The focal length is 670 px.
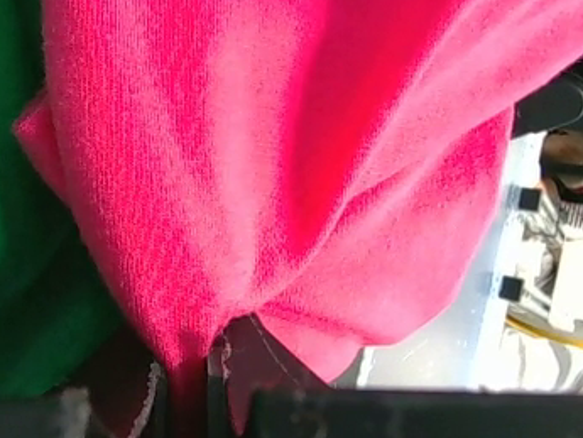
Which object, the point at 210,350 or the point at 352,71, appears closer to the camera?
the point at 210,350

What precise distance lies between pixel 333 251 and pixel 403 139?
28 millimetres

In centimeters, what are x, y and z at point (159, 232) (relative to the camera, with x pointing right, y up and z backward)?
(-2.0, -0.2, -10.1)

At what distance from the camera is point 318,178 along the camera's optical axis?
0.422 feet

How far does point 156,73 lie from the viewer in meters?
0.10

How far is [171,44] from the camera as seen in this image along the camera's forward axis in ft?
0.34

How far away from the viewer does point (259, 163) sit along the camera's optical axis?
12.2 cm

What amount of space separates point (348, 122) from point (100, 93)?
5.1 cm

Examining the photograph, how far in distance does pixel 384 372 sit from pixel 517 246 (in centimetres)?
44.2

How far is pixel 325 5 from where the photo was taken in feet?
0.43

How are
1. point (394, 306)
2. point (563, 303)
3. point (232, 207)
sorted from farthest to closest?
point (563, 303)
point (394, 306)
point (232, 207)

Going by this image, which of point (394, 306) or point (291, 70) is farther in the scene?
point (394, 306)

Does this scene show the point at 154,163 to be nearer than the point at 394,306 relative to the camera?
Yes

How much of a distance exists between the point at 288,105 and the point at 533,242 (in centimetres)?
90.1

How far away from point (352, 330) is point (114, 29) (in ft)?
0.32

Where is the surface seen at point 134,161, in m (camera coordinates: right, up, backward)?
(-0.024, 0.009, -0.098)

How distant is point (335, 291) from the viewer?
0.509 feet

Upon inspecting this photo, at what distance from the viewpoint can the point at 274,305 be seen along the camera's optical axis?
0.464 ft

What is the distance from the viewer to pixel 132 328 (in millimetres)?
102

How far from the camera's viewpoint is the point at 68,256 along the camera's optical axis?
0.372ft

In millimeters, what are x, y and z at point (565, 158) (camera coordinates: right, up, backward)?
(1101, 249, -2828)

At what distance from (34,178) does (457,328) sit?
0.65m

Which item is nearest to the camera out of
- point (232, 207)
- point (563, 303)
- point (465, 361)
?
point (232, 207)
